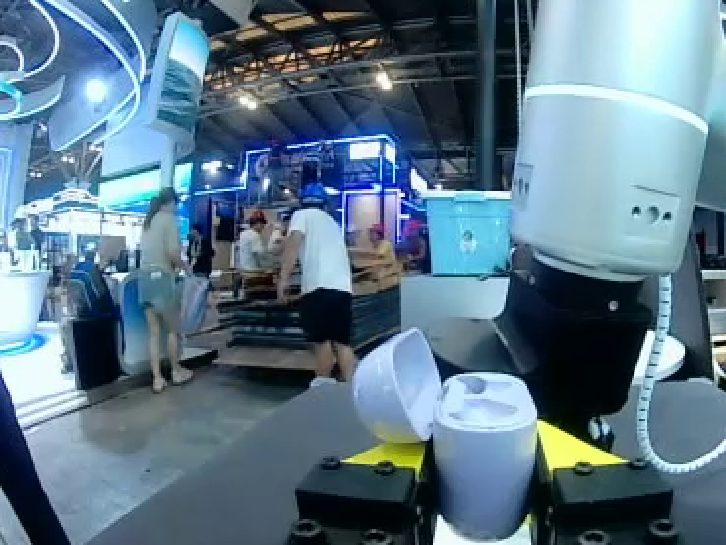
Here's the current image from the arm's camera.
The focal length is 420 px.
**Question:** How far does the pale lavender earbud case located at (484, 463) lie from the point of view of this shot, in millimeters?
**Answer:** approx. 88 mm

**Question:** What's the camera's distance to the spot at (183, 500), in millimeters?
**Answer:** approx. 324 mm

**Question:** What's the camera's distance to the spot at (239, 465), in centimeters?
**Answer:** approx. 40.8 cm

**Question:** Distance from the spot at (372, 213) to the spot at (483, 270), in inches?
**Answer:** approx. 183.1 in

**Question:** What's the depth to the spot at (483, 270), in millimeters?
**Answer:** approx. 1424 mm

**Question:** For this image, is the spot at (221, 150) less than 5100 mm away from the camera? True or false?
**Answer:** false

